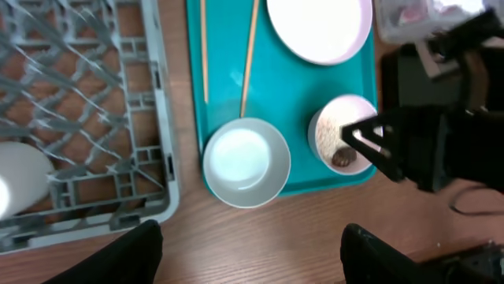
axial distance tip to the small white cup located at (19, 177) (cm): 13
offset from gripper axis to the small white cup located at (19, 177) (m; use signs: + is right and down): (-0.22, 0.06)
